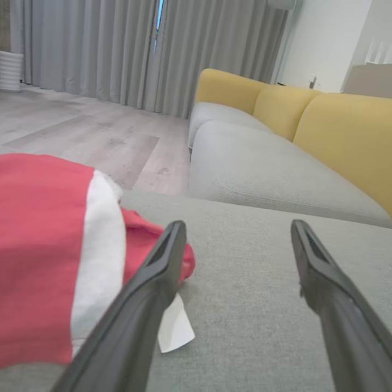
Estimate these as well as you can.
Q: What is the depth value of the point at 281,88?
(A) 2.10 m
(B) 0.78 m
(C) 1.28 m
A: A
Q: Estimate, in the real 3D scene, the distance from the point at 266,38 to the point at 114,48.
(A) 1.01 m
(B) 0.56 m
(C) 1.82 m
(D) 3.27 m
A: C
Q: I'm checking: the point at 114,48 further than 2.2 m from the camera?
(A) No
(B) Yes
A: B
